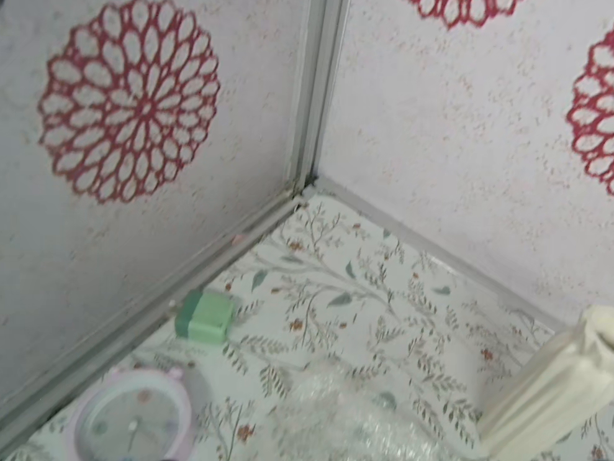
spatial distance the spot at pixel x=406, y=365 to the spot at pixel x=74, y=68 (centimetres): 36.5
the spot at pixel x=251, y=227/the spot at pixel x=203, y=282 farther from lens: spot at pixel x=251, y=227
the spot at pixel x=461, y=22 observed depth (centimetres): 40.6
